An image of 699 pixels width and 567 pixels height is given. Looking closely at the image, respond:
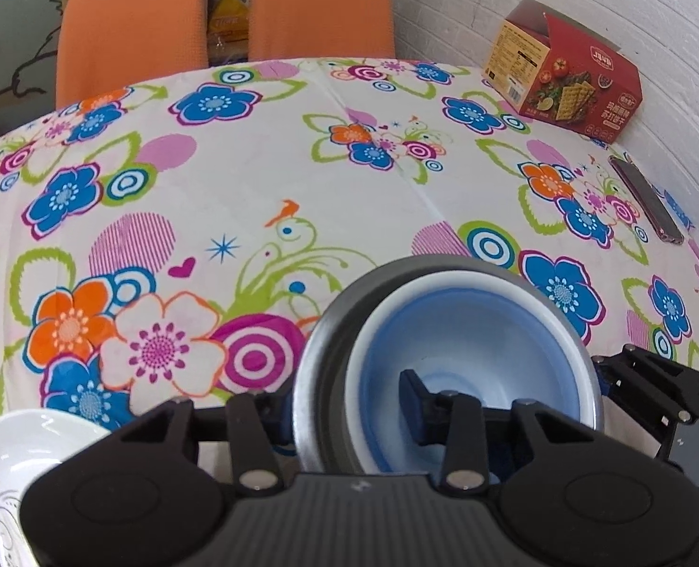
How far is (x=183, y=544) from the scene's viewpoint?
0.128 ft

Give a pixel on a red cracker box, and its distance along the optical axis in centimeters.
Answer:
[566,78], 34.2 centimeters

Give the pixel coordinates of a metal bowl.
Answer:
(320, 356)

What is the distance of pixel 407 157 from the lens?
0.286m

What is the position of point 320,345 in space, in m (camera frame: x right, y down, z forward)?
(-0.011, 0.022, 0.126)

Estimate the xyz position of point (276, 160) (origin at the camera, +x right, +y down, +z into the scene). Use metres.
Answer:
(-0.057, -0.095, 0.256)

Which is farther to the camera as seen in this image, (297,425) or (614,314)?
(614,314)

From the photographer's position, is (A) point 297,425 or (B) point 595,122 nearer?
(A) point 297,425

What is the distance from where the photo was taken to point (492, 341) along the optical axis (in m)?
0.154

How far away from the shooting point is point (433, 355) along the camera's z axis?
0.512ft

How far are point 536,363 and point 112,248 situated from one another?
9.98 inches

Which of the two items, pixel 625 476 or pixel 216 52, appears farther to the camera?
pixel 216 52

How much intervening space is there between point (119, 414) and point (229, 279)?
0.098 meters

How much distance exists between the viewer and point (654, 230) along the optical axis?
32.6cm

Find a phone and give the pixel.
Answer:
(646, 200)

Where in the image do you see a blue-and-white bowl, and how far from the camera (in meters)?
(476, 337), 0.155 meters

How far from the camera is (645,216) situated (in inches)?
13.35

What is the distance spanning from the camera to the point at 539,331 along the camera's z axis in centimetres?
14.4

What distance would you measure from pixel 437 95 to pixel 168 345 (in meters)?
0.389

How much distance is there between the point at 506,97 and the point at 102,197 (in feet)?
1.636

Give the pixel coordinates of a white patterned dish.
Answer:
[18,455]

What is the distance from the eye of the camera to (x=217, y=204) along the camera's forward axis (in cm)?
22.3
